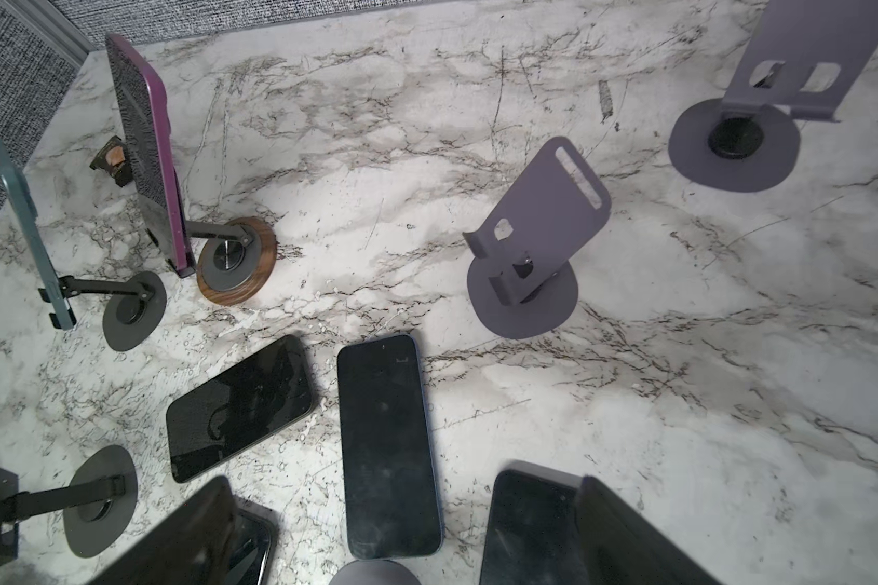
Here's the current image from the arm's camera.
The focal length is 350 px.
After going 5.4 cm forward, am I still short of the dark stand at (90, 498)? yes
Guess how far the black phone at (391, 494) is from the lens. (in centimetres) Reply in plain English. 25.6 cm from the camera.
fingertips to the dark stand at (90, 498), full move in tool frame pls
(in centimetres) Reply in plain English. The fingertips will meet the dark stand at (90, 498) after a gripper-frame move of 27.7 cm left, 18.9 cm down and 13.4 cm forward.
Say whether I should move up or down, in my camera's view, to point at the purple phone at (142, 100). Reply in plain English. Shift up, then it points at the purple phone at (142, 100).
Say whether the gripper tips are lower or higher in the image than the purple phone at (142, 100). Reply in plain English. In the image, the gripper tips appear lower than the purple phone at (142, 100).
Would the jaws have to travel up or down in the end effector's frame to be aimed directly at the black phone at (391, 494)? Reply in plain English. In the tool frame, the vertical direction toward the black phone at (391, 494) is down.
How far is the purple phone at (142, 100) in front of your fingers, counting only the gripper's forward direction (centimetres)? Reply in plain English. Estimated 19.4 cm.
